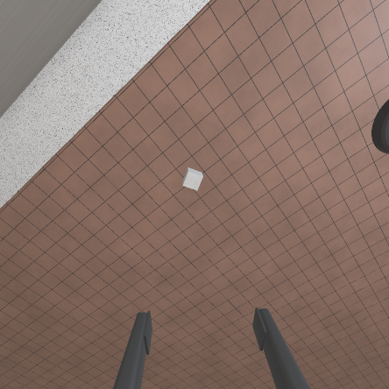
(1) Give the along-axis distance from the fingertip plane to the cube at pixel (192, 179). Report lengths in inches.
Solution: Roughly 8.1 inches.
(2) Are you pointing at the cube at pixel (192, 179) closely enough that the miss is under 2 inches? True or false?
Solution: True.
